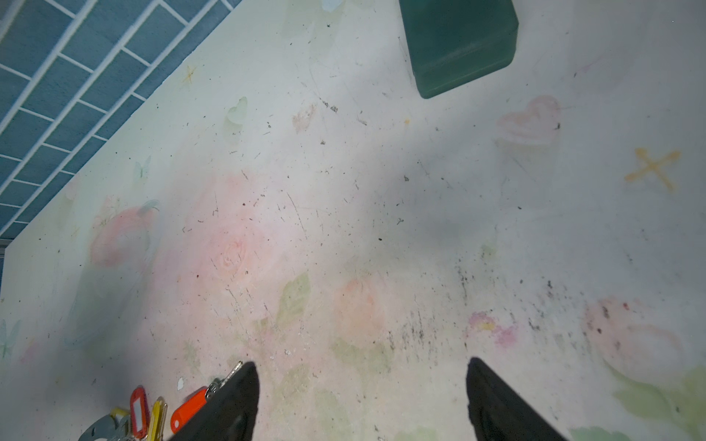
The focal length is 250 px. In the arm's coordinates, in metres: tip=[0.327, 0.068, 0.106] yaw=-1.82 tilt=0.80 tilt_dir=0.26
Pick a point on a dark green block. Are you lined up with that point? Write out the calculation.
Dark green block: at (462, 34)
Going straight down, the gripper lands at: (416, 332)
Offset right in the picture ≈ 0.048 m
Offset up in the picture ≈ 0.189 m
Picture right, in the arm's axes = (cos(yaw), sin(yaw)) = (cos(-1.82), sin(-1.82)) = (-0.247, -0.969)
Picture up, in the arm's axes = (-sin(yaw), cos(yaw)) = (0.969, -0.247)
Move = offset right × picture right + offset up × picture up = 0.048 × (-0.247, -0.969) + 0.189 × (0.969, -0.247) = (0.171, -0.093) m
Target = tip + move = (0.327, 0.068) + (0.171, -0.093) = (0.498, -0.025) m
Distance to move = √(0.171² + (-0.093)²) = 0.195 m
Lined up (within 0.02 m)? 0.195 ≥ 0.02, so no
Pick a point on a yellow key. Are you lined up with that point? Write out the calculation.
Yellow key: at (158, 417)
Going straight down, the gripper lands at: (416, 332)
Offset right in the picture ≈ -0.286 m
Offset up in the picture ≈ -0.100 m
Picture right, in the arm's axes = (cos(yaw), sin(yaw)) = (cos(-1.82), sin(-1.82)) = (-0.247, -0.969)
Picture up, in the arm's axes = (-sin(yaw), cos(yaw)) = (0.969, -0.247)
Move = offset right × picture right + offset up × picture up = -0.286 × (-0.247, -0.969) + (-0.100) × (0.969, -0.247) = (-0.026, 0.302) m
Target = tip + move = (0.327, 0.068) + (-0.026, 0.302) = (0.301, 0.370) m
Distance to move = √((-0.026)² + 0.302²) = 0.303 m
Lined up (within 0.02 m)? 0.303 ≥ 0.02, so no
